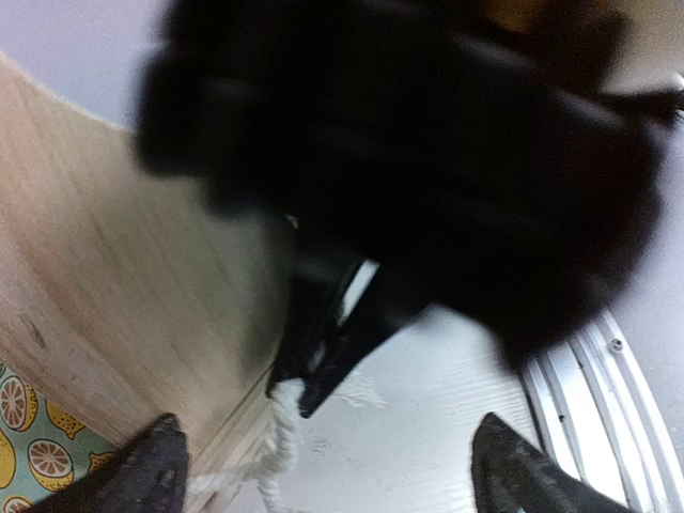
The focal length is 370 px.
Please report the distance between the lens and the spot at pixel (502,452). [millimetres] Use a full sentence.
Looking through the camera, the spot at pixel (502,452) is about 80 mm away.
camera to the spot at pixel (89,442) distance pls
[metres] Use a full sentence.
The spot at pixel (89,442) lies at roughly 0.099 m from the camera.
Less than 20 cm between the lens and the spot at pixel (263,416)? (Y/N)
Y
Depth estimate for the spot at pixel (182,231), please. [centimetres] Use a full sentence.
The distance from the camera to the spot at pixel (182,231) is 8.4 cm.
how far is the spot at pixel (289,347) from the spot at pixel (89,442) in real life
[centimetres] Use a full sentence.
Measured in 3D, the distance from the spot at pixel (89,442) to the spot at pixel (289,347) is 8.6 cm.
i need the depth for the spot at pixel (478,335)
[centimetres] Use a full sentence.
The spot at pixel (478,335) has a depth from the camera of 25.9 cm.
